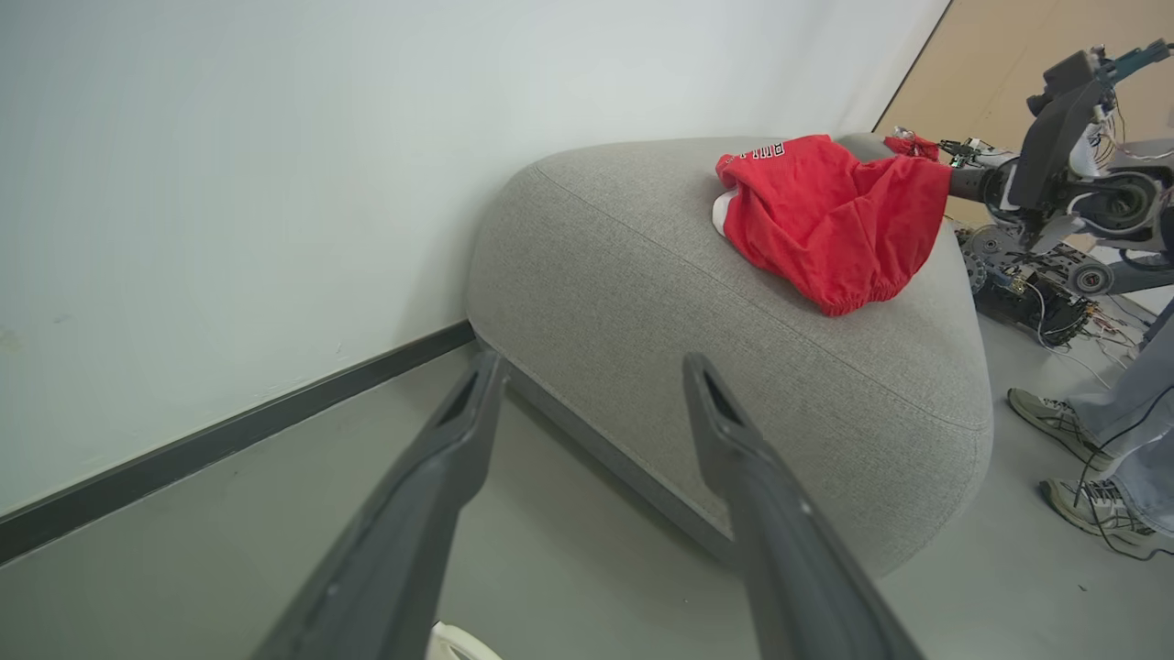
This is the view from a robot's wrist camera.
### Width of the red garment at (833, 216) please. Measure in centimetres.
17.3 centimetres.

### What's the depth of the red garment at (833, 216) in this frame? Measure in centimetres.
38.3 centimetres.

